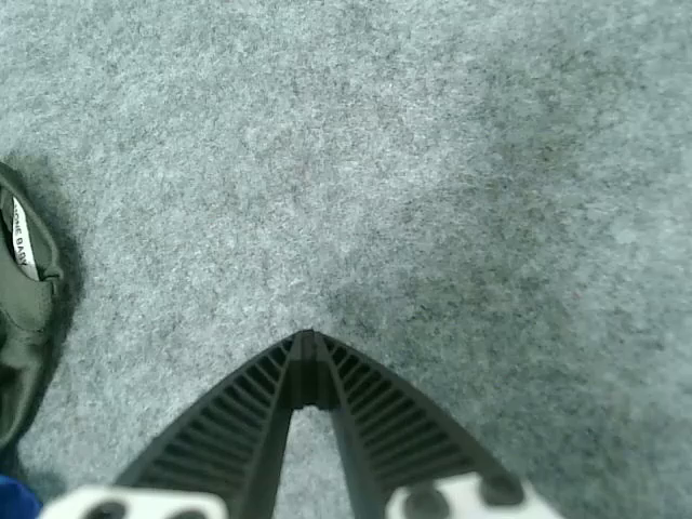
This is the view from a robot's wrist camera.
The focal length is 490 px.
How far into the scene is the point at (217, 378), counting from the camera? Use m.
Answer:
0.164 m from the camera.
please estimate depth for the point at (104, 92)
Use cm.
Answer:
Roughly 20.7 cm from the viewpoint.
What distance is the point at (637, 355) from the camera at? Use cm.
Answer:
It's roughly 13.8 cm from the lens.
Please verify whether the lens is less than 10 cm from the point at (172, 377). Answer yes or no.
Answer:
no
